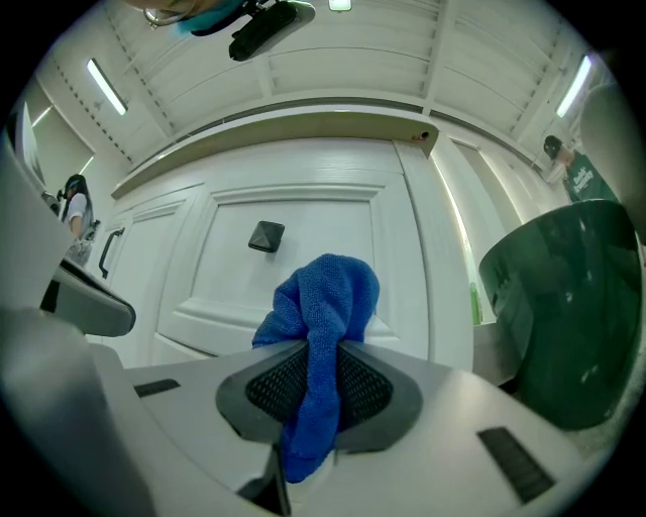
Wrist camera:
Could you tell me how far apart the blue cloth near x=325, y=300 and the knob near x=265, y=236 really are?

0.080 meters

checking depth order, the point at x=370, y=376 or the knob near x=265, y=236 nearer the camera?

the point at x=370, y=376

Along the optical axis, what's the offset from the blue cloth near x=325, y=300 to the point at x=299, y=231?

0.051 meters

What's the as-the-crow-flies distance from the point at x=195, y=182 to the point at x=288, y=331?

0.290 meters

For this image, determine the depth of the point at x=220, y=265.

0.148 meters

